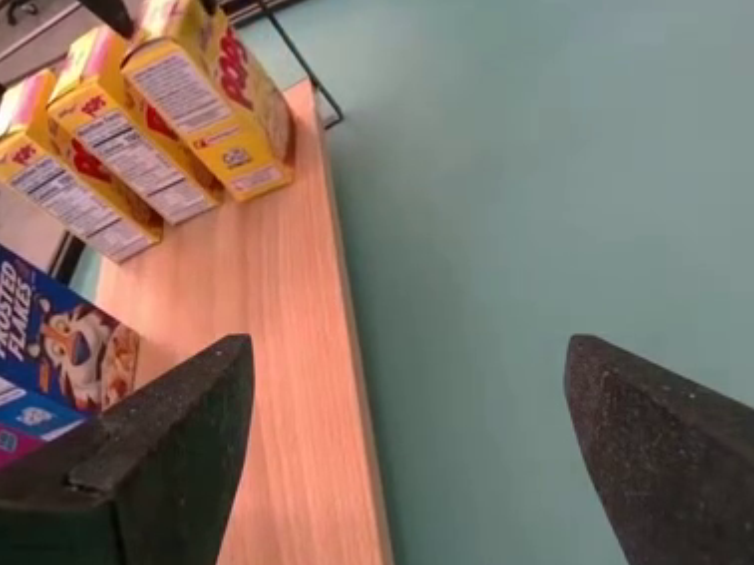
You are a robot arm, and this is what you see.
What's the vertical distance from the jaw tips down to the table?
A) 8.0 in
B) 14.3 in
A
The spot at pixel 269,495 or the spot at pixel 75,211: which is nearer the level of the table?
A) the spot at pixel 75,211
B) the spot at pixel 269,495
B
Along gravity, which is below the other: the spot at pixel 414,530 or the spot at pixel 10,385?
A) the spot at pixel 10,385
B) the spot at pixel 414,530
B
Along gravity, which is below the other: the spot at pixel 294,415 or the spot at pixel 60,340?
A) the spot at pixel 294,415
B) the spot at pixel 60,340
A
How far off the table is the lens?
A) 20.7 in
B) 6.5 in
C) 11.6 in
C
